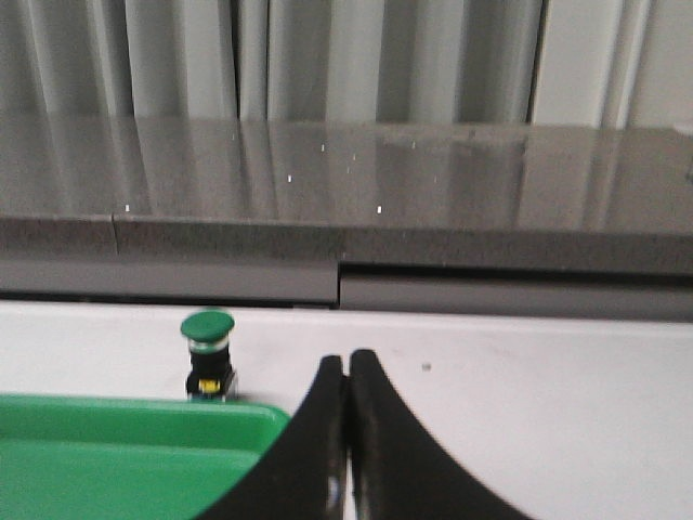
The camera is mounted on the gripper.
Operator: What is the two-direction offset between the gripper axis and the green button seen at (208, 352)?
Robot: Left 101 mm, down 132 mm.
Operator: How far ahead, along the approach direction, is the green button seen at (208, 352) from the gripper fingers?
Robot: ~231 mm.
